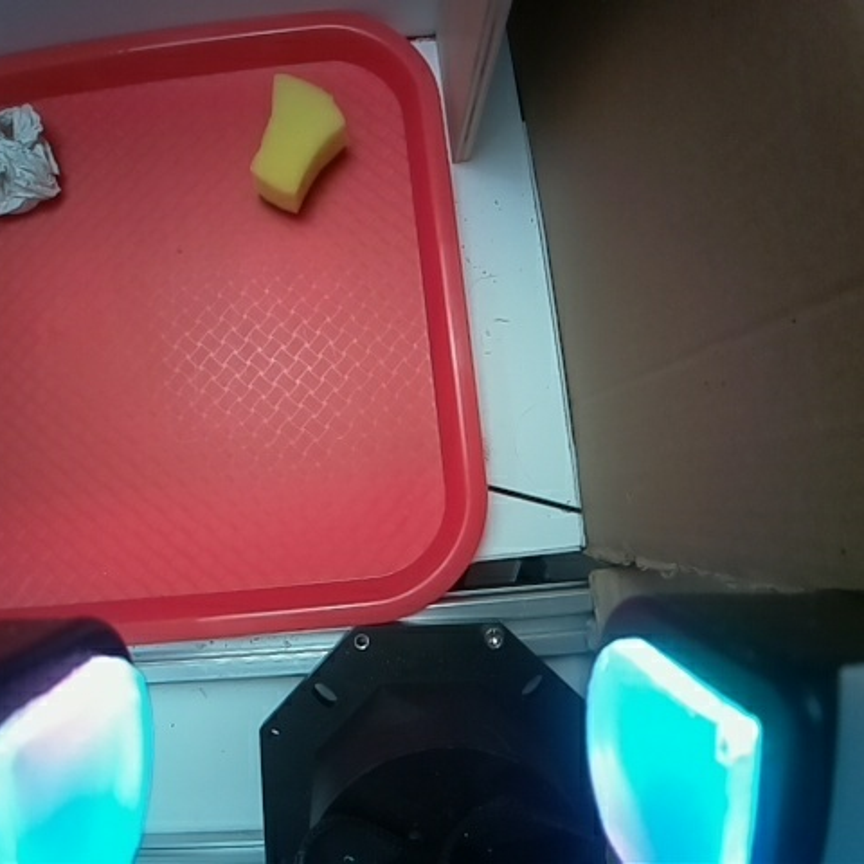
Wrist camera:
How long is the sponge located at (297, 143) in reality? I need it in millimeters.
~59 mm
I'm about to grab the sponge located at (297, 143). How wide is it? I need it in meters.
~0.04 m
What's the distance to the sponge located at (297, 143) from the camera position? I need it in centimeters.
~27 cm
